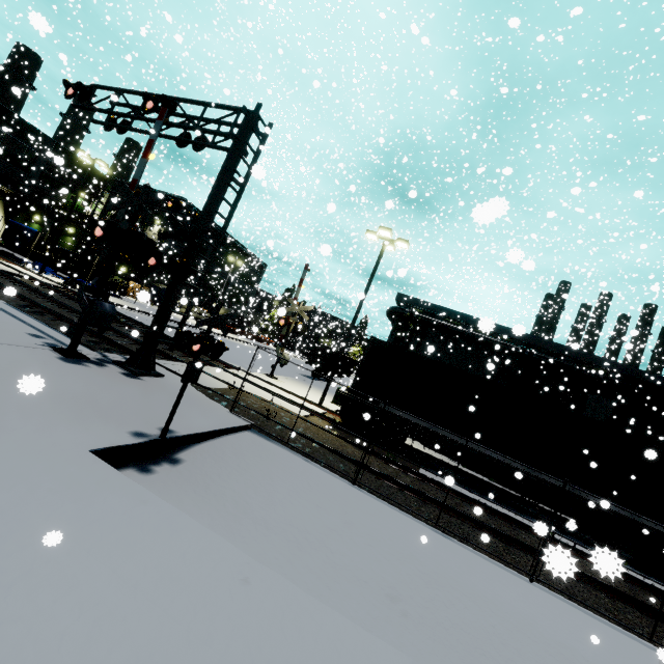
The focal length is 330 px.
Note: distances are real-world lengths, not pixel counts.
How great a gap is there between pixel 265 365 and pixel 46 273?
64.3 ft

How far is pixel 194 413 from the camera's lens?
837 centimetres

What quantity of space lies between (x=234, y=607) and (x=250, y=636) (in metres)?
0.33

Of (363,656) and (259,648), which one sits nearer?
(259,648)

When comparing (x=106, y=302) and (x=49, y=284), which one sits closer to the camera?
(x=106, y=302)

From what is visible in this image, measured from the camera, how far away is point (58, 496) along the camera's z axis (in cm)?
375

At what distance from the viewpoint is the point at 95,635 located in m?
2.52

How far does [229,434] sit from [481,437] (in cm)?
930

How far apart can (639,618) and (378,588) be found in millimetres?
6443

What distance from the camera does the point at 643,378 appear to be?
25.2 meters

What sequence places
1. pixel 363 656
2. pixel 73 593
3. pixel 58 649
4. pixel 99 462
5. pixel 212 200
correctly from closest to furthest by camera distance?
pixel 58 649 → pixel 73 593 → pixel 363 656 → pixel 99 462 → pixel 212 200

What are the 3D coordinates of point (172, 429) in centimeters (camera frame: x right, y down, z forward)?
(-331, 202, 690)

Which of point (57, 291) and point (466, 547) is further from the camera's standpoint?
point (57, 291)

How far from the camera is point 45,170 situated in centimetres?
4369

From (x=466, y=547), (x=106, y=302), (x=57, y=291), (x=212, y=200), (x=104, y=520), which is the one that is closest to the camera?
(x=104, y=520)

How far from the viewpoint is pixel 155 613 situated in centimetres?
286

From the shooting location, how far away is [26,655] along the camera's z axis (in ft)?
7.32

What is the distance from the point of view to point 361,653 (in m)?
3.31

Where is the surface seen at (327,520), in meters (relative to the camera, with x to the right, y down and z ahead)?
(-0.09, 3.53, 6.23)

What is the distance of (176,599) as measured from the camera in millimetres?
3082

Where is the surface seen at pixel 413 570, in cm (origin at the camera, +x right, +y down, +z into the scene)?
(139, 407, 568)

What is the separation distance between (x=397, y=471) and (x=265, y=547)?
21.7 feet

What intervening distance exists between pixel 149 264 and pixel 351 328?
1043 cm
